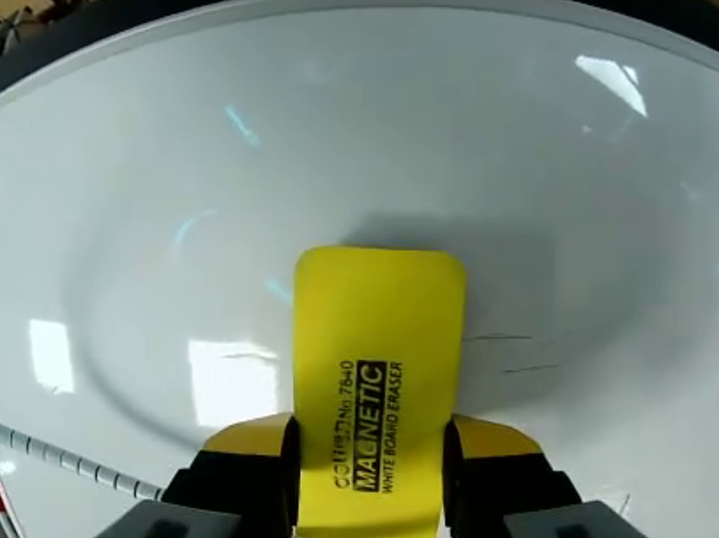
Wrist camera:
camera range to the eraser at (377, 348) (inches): 3.8
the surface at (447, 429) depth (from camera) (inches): 3.7
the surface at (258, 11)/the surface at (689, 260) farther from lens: surface at (258, 11)
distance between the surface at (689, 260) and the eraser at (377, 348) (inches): 5.7
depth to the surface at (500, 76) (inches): 4.9
